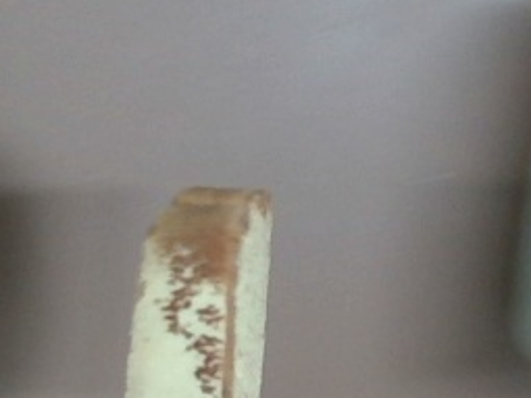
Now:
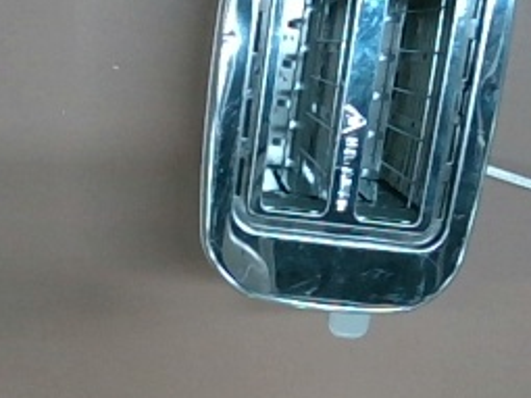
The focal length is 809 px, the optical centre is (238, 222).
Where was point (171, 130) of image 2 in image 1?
[474, 253]
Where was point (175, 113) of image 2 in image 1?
[480, 234]
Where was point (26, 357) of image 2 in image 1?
out of view
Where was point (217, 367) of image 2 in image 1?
out of view
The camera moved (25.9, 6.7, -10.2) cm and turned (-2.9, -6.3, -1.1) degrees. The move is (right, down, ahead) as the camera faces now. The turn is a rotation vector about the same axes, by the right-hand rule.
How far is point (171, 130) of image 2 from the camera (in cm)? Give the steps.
Match in image 1: (474, 253)
Lens distortion: small
Corrected for the turn = (474, 253) rotated by (2.9, 6.3, 1.1) degrees = (574, 218)
Parallax in x = 574 - 171 = 403 px
Pixels from centre = 574 - 238 = 336 px
Depth = (focal length * move right - pixels from centre * move ahead) / parallax = (809 * 25.9 - 336 * (-10.2)) / 403 = (20953.1 - (-3427.2)) / 403 = 24380.3 / 403 = 60.5 cm
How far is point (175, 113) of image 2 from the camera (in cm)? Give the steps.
Match in image 1: (480, 234)
Lens distortion: small
Corrected for the turn = (480, 234) rotated by (2.9, 6.3, 1.1) degrees = (581, 198)
Parallax in x = 581 - 175 = 406 px
Pixels from centre = 581 - 238 = 343 px
Depth = (focal length * move right - pixels from centre * move ahead) / parallax = (809 * 25.9 - 343 * (-10.2)) / 406 = (20953.1 - (-3498.6)) / 406 = 24451.7 / 406 = 60.2 cm
